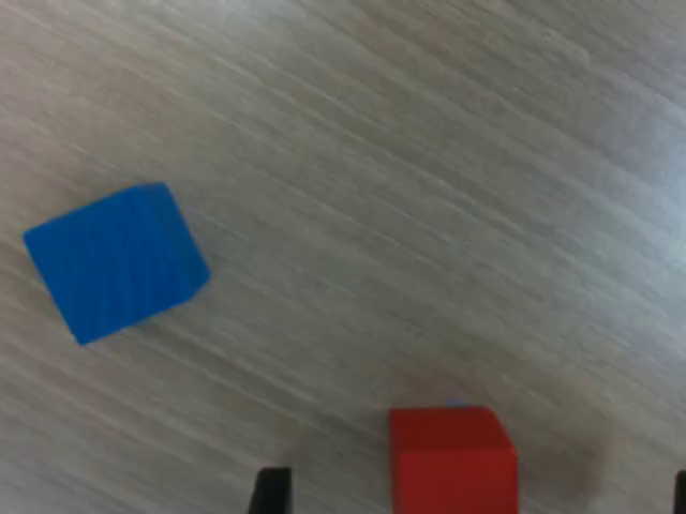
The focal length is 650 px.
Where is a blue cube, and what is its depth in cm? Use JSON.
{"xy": [118, 261], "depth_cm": 13.1}
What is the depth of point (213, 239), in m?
0.157
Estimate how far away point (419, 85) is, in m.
0.153
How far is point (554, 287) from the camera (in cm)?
16.1
